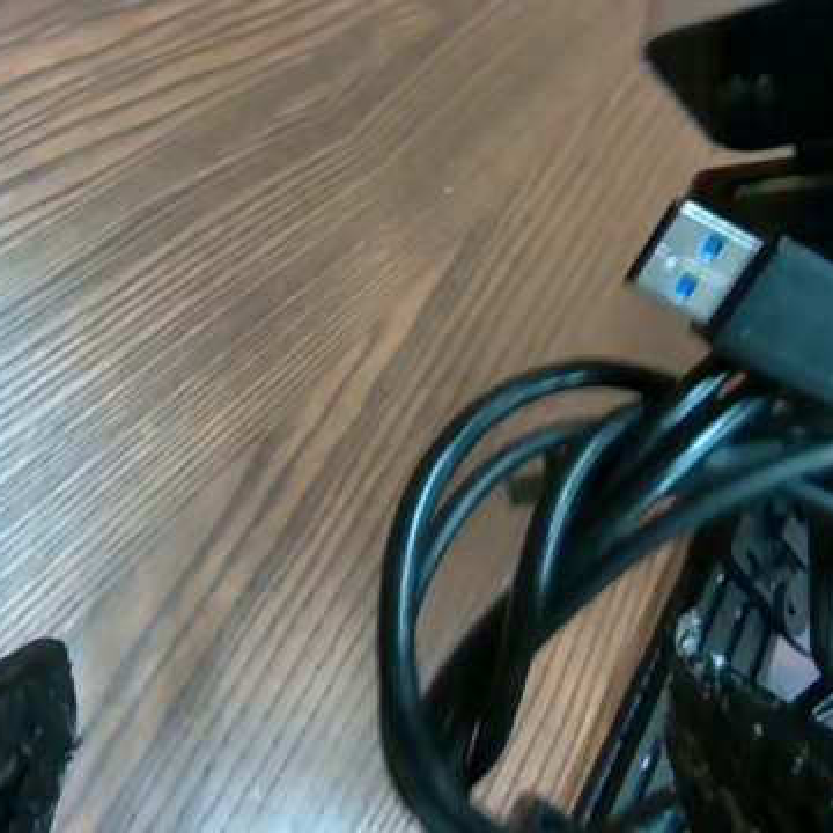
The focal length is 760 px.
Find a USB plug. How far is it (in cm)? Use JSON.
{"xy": [727, 262], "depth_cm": 12.0}
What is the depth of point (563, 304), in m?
0.394
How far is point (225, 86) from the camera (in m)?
0.312
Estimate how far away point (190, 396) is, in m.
0.271
